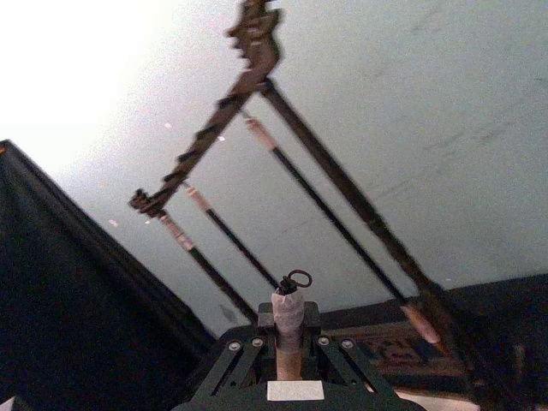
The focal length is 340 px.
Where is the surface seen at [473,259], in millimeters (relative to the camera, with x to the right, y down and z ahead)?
(243, 64, 403)

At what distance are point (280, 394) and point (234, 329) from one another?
0.914 metres

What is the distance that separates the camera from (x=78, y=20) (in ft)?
1.748

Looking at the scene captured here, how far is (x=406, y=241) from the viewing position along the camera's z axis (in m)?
0.445

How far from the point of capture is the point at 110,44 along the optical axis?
527mm

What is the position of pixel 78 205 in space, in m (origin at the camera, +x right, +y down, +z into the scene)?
(-0.602, -0.003, 1.042)

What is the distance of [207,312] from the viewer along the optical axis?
3.303 ft

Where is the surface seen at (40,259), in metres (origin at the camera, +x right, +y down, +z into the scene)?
(-0.650, 0.149, 0.939)

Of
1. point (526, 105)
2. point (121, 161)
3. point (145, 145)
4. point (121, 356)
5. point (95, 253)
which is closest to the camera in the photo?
point (526, 105)

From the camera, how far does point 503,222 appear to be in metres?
0.358

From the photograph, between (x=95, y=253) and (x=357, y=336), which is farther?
(x=95, y=253)

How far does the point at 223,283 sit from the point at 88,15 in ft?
1.510

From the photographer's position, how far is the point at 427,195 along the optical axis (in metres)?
0.388

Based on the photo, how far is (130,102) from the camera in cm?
59.3

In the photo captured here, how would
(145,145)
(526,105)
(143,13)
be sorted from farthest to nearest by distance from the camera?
(145,145) > (143,13) > (526,105)

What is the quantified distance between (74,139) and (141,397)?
0.712 m

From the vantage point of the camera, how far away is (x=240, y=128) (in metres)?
0.482

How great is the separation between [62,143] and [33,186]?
262mm

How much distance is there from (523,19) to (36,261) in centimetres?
112.6

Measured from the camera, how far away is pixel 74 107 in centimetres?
70.7

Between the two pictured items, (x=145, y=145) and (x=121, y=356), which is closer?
(x=145, y=145)

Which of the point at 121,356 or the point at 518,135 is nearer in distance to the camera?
the point at 518,135

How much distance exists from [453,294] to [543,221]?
147 millimetres
